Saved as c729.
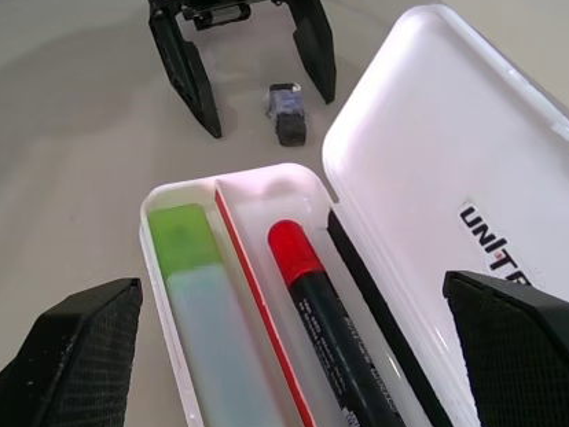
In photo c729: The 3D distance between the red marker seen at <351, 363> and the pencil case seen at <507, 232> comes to seven centimetres.
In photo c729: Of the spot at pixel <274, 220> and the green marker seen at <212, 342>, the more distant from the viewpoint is the spot at pixel <274, 220>.
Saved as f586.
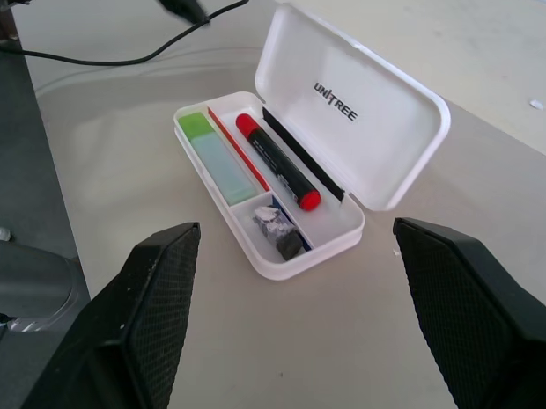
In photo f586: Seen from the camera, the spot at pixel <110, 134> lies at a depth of thirty-three centimetres.
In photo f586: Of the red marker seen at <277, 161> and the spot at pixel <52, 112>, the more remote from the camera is the spot at pixel <52, 112>.
